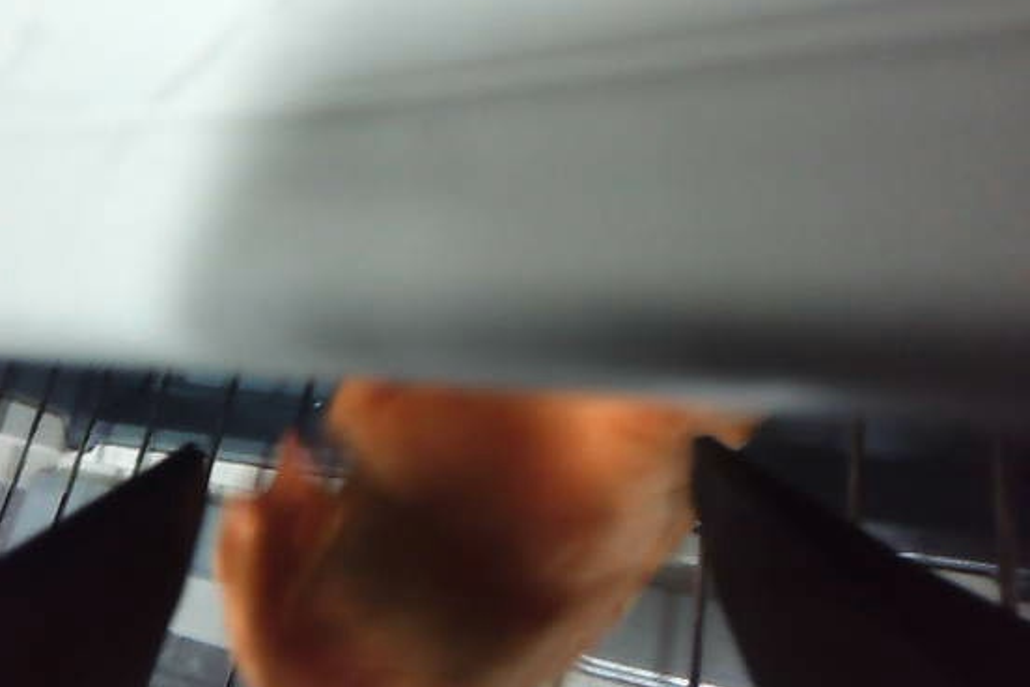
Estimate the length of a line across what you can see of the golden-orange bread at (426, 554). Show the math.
True size ≈ 6.6 cm
Endpoints: (221, 540), (655, 570)
Apparent size = sqrt((655 - 221)^2 + (570 - 540)^2) = 435 px
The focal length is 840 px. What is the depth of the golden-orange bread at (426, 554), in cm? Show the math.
Distance = focal length * true size / apparent size = 840 * 6.6 / 435 = 12.7 cm
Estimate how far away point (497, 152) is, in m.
0.078
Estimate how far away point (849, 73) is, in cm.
6.8
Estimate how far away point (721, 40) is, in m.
0.070
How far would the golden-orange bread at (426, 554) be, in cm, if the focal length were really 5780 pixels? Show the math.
Distance = focal length * true size / apparent size = 5780 * 6.6 / 435 = 87.7 cm
